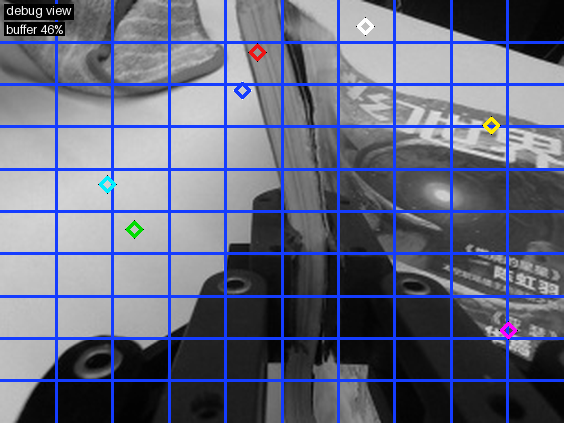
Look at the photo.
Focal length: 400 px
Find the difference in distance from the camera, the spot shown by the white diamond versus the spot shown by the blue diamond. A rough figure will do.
12 cm
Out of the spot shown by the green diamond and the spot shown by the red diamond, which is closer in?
the spot shown by the red diamond
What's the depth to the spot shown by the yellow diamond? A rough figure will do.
28 cm
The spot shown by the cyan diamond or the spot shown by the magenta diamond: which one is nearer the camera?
the spot shown by the magenta diamond
